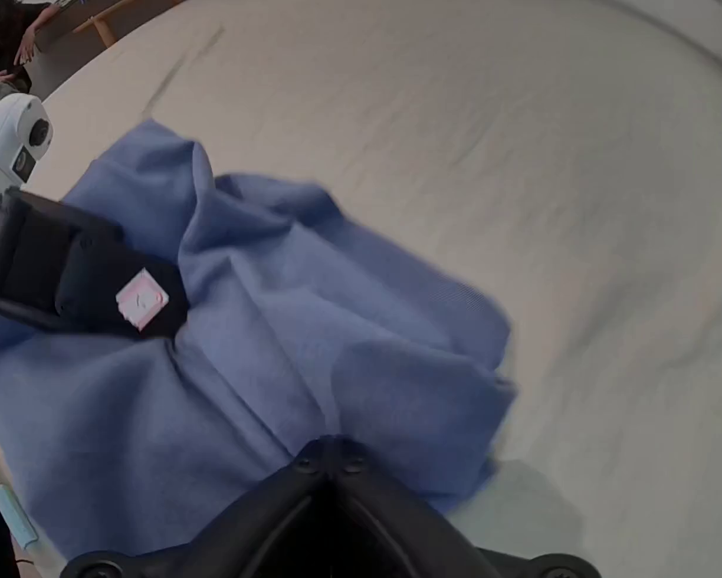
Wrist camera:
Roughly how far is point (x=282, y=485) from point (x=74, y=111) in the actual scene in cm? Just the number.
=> 62.0
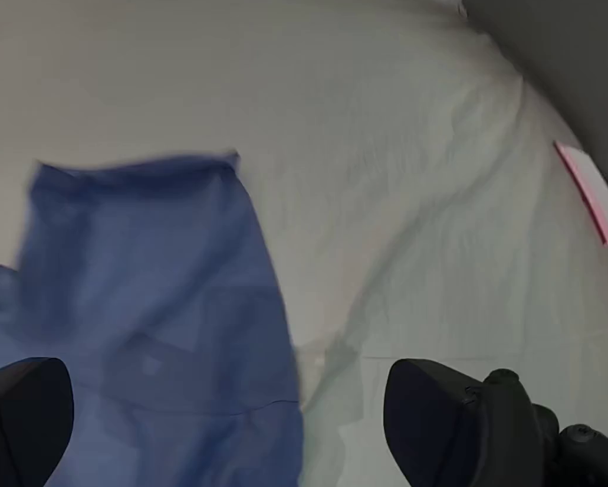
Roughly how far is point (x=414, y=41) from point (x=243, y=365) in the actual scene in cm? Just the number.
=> 63.4
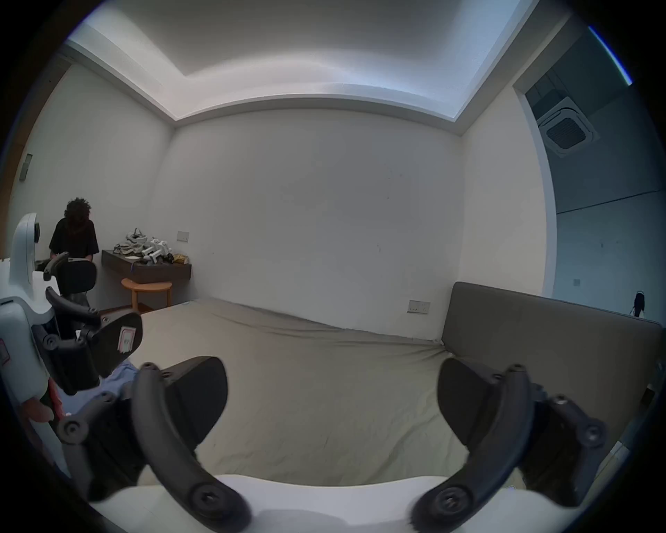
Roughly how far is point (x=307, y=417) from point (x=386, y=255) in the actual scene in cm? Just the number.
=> 117.9
